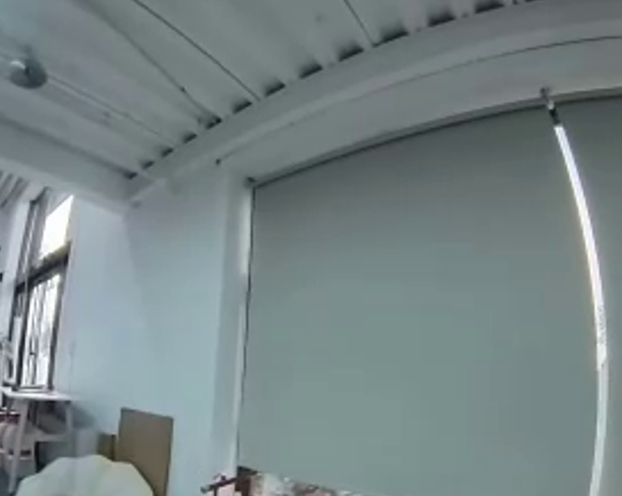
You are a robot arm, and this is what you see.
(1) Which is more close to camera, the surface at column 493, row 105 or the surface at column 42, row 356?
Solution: The surface at column 493, row 105.
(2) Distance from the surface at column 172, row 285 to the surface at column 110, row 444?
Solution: 1.32 metres.
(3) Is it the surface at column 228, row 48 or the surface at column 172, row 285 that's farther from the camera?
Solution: The surface at column 172, row 285.
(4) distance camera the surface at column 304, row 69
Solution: 1.97 metres.
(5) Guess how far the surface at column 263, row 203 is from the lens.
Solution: 2.24 metres.
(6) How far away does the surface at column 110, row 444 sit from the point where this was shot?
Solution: 1.95 metres.
